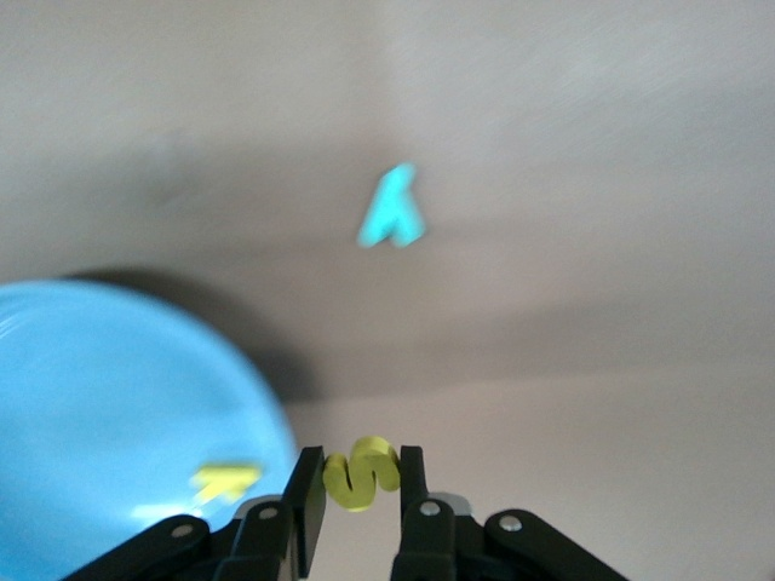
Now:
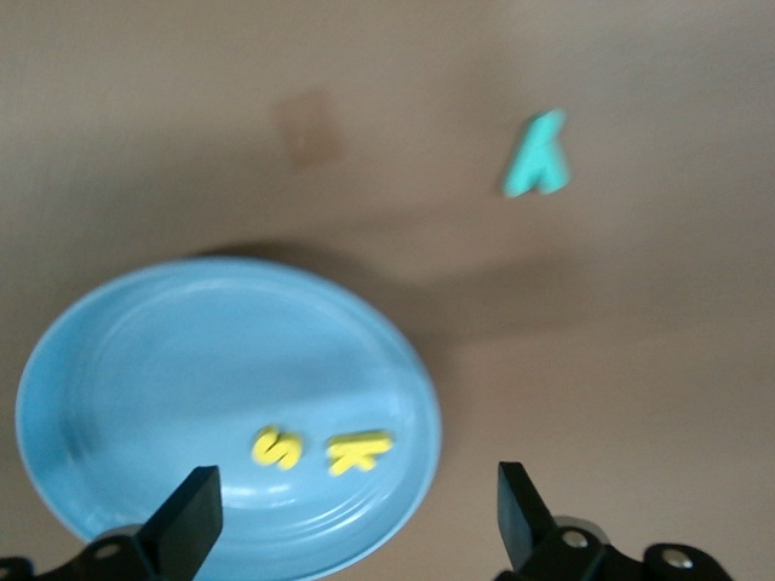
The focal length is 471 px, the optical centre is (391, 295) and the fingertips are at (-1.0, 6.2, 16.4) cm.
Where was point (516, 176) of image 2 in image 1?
[366, 225]
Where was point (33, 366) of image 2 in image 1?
out of view
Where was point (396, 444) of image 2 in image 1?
[263, 475]
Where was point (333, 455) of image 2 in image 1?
[201, 481]
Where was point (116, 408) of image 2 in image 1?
out of view
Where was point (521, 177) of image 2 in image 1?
[371, 226]
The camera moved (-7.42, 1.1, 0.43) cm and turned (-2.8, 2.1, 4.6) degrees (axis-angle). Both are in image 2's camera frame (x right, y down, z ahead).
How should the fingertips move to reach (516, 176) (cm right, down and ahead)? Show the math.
In image 1: (366, 225)
Lens distortion: small
Corrected for the turn = (366, 225) rotated by (2.8, -2.1, -4.6) degrees = (342, 204)
Shift in x = 342 - 516 = -174 px
Pixels from centre = 342 - 391 = -49 px
Depth = (focal length * move right - pixels from centre * move ahead) / shift = (471 * (-7.42) - (-49) * 0.43) / (-174) = (-3494.82 - (-21.07)) / (-174) = -3473.75 / (-174) = 20.0 cm
Right of the camera = (x - centre x) * depth / focal length = (516 - 391) * 20.0 / 471 = 5.3 cm
Down from the camera = (y - centre y) * depth / focal length = (176 - 295) * 20.0 / 471 = -5.1 cm
From the fingertips = (right, down, depth) - fingertips = (5.3, -5.1, 20.0) - (-1.0, 6.2, 16.4) = (6.3, -11.3, 3.6) cm
Between the fingers? no
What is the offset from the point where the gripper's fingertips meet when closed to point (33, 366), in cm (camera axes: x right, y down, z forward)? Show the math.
In image 1: out of view, so can't triangulate
Depth by eye: about 19.9 cm
Right of the camera: about -15.3 cm
Down from the camera: about 3.0 cm
From the fingertips = (right, down, depth) - fingertips = (-15.3, 3.0, 19.9) - (-1.0, 6.2, 16.4) = (-14.3, -3.2, 3.5) cm
Between the fingers? no
